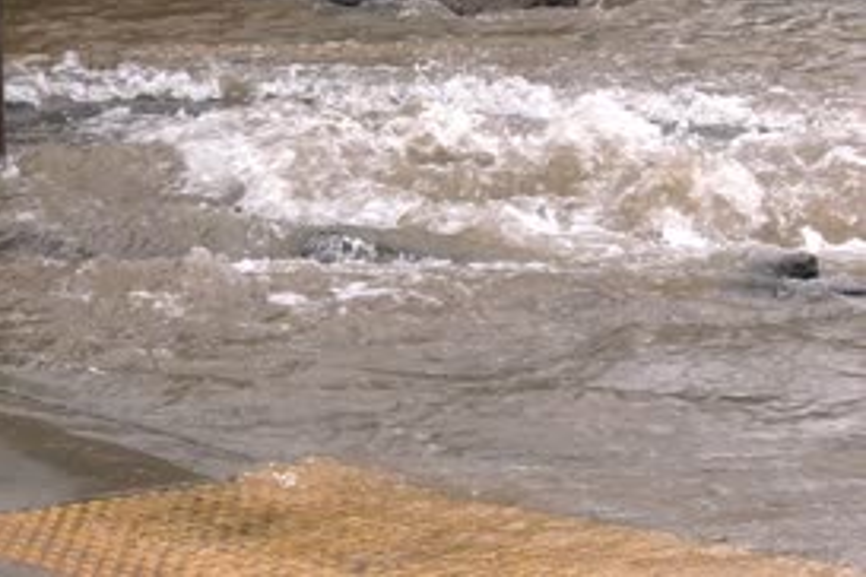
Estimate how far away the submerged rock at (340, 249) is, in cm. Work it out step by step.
Edges: (301, 248), (379, 248)
Physical size: about 27.7 cm
Apparent size = 379 - 301 = 78 px
Focal length: about 2260 px
Depth = focal length * physical size / apparent size = 2260 * 27.7 / 78 = 802.6 cm
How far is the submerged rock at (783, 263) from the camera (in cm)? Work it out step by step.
Edges: (754, 263), (820, 267)
Physical size: about 22.2 cm
Apparent size = sqrt((820 - 754)^2 + (267 - 263)^2) = 66 px
Depth = focal length * physical size / apparent size = 2260 * 22.2 / 66 = 760.2 cm
